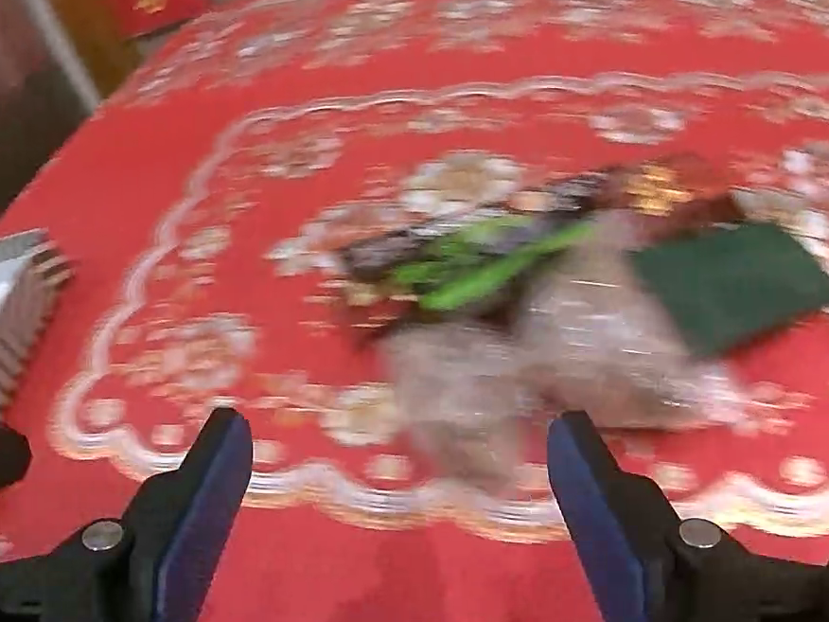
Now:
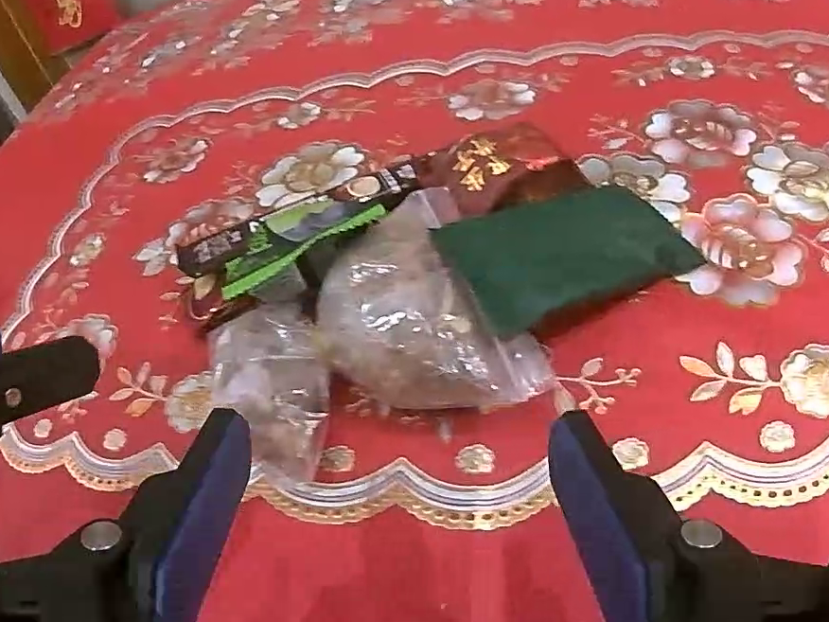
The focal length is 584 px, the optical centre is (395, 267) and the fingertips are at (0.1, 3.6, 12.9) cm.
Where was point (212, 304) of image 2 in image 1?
[379, 312]
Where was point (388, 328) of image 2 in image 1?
[601, 349]
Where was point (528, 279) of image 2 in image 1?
[716, 306]
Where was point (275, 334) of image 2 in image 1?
[480, 350]
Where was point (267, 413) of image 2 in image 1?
[471, 430]
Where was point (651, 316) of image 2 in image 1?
[809, 345]
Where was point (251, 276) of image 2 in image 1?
[453, 289]
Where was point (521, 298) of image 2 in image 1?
[713, 324]
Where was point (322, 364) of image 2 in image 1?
[522, 382]
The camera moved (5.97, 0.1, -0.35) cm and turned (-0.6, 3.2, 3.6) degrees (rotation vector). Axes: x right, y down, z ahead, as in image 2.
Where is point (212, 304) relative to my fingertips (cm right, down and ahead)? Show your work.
In image 1: (379, 312)
Lens distortion: small
Corrected for the turn = (379, 312) rotated by (0.6, -3.2, -3.6) degrees = (349, 308)
Parallax in x = 349 - 212 = 137 px
Pixels from centre = 349 - 395 = -46 px
Depth = (focal length · move right - pixels from centre · move ahead) / parallax = (584 · 5.97 - (-46) · (-0.35)) / 137 = (3486.48 - 16.1) / 137 = 3470.38 / 137 = 25.3 cm
Right of the camera ≈ -8.2 cm
Down from the camera ≈ 1.6 cm
Offset = (right, down, depth) - fingertips = (-8.2, 1.6, 25.3) - (0.1, 3.6, 12.9) = (-8.3, -2.0, 12.4) cm
If I closed now, would that point be between the fingertips? no
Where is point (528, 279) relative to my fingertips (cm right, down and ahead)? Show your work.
In image 1: (716, 306)
Lens distortion: too large to triangulate
Depth by eye ≈ 19.3 cm
Right of the camera = (x - centre x) · depth / focal length = (528 - 395) · 19.3 / 584 = 4.4 cm
Down from the camera = (y - centre y) · depth / focal length = (279 - 267) · 19.3 / 584 = 0.4 cm
Offset = (right, down, depth) - fingertips = (4.4, 0.4, 19.3) - (0.1, 3.6, 12.9) = (4.3, -3.2, 6.4) cm
If I closed now, would that point be between the fingertips? no
